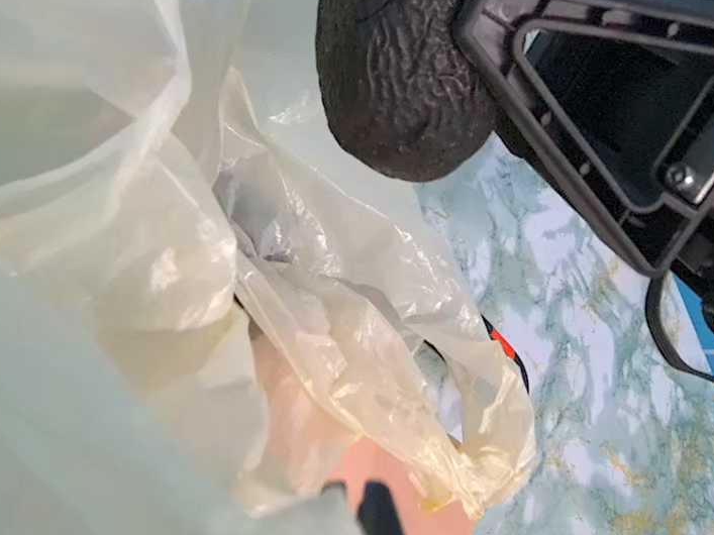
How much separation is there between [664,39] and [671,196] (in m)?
0.04

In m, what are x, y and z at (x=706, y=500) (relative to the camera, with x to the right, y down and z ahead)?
(0.298, 0.177, 0.627)

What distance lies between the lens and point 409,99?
15.2cm

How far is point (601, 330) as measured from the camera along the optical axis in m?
0.58

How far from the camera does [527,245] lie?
53.6 centimetres

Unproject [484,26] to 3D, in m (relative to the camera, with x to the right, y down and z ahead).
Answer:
(0.029, -0.051, 0.147)

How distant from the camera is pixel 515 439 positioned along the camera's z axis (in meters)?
0.28

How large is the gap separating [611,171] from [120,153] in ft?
0.41

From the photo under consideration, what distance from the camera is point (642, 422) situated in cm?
58.6

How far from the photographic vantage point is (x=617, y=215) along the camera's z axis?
17.0cm

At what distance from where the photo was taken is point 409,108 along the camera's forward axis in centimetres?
15.3

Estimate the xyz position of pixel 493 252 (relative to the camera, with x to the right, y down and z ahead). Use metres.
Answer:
(0.100, -0.014, 0.501)

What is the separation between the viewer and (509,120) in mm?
168

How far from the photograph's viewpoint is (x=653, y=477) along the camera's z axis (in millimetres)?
576
